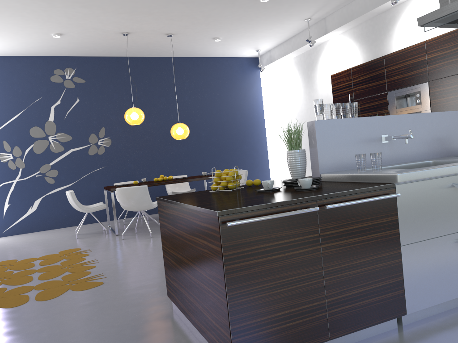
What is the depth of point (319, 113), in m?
2.924
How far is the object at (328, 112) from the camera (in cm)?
299.0
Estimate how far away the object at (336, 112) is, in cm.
302.2
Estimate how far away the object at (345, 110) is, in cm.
305.3
